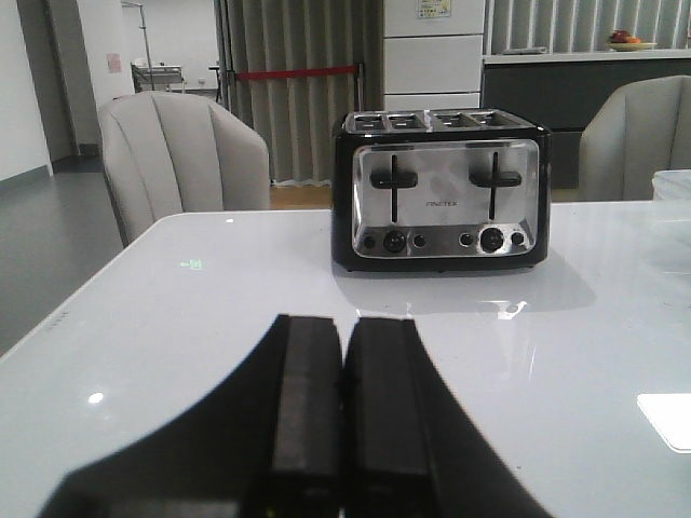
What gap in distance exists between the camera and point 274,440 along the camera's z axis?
0.077 meters

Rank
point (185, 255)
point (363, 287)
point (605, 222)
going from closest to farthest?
point (363, 287)
point (185, 255)
point (605, 222)

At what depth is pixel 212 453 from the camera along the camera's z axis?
6.9 centimetres

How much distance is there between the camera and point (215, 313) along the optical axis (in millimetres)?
578

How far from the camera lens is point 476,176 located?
61.8 centimetres

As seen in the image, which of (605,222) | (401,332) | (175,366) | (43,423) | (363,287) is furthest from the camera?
(605,222)

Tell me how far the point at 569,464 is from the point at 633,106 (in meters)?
1.614

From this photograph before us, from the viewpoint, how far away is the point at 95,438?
39.3 cm

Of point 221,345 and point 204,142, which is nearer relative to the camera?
point 221,345

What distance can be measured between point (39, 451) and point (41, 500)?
53 millimetres

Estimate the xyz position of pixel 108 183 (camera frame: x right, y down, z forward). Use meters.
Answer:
(-0.600, -0.129, 1.344)

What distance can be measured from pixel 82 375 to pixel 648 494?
1.462 ft

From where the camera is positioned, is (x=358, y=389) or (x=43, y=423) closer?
(x=358, y=389)

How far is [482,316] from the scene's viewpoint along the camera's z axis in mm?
552

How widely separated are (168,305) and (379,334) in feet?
1.758

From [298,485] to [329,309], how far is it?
50.9cm

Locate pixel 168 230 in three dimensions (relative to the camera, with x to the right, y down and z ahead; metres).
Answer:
(-0.287, -0.007, 0.860)

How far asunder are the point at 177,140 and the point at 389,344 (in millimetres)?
1564

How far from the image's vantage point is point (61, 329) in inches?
21.84

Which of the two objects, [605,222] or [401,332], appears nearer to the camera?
[401,332]

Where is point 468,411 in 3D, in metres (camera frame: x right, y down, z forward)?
(0.093, 0.136, 0.409)

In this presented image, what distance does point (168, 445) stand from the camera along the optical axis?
7.0 centimetres

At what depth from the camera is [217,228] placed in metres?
0.864
